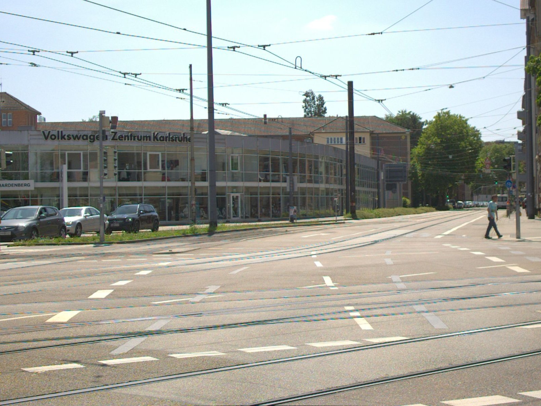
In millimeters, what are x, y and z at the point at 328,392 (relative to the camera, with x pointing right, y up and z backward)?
(428, -1384, -8543)

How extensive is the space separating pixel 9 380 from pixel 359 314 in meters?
5.92

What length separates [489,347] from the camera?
36.0ft

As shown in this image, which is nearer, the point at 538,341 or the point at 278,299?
the point at 538,341

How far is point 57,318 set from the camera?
46.1 feet

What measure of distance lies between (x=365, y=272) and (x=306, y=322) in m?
8.71

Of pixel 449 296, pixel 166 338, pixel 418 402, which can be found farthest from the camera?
pixel 449 296

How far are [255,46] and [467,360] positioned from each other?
21395 millimetres

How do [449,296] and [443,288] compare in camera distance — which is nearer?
[449,296]

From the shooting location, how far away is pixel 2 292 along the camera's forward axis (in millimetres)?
18961

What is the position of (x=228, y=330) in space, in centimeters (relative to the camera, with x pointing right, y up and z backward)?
(-47, -141, -1296)

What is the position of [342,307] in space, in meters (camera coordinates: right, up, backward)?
(0.97, -1.39, -15.59)

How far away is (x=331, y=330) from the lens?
12.7 meters

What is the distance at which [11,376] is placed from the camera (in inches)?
373

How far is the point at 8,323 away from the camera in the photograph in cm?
1379

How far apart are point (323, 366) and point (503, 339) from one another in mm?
2500

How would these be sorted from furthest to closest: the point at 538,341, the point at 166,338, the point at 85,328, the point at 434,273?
the point at 434,273, the point at 85,328, the point at 166,338, the point at 538,341

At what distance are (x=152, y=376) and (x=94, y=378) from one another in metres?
0.47

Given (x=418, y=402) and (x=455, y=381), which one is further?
(x=455, y=381)

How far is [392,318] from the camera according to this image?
13897 millimetres

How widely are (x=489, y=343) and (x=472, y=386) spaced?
2545 millimetres

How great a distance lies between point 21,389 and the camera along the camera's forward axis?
887 centimetres

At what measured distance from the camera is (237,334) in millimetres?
12372
